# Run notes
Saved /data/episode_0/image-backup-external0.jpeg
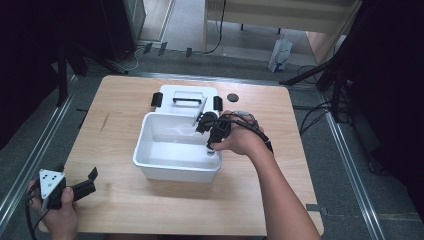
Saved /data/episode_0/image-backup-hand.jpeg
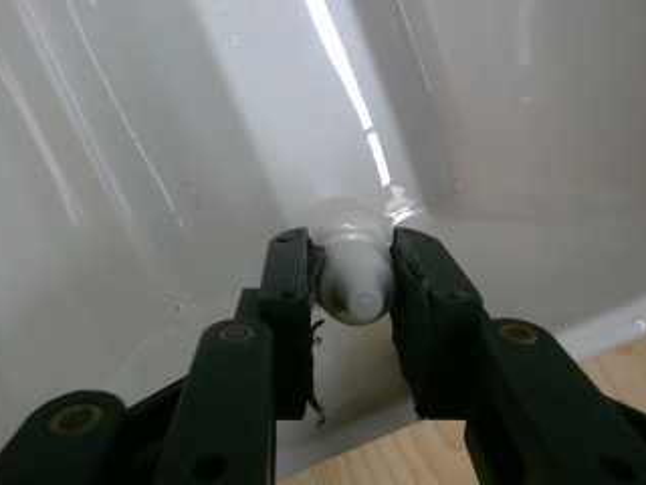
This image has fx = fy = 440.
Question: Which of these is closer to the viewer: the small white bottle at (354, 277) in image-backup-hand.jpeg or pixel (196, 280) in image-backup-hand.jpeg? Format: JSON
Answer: {"estimate": "small white bottle at (354, 277) in image-backup-hand.jpeg"}

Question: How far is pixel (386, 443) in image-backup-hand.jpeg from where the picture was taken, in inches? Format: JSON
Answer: {"estimate_in": 9.0}

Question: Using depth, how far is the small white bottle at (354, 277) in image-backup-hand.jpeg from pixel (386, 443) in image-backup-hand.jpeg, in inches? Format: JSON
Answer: {"estimate_in": 6.6}

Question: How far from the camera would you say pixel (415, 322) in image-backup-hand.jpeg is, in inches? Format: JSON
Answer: {"estimate_in": 3.3}

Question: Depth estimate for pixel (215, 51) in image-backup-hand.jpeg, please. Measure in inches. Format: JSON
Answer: {"estimate_in": 7.5}

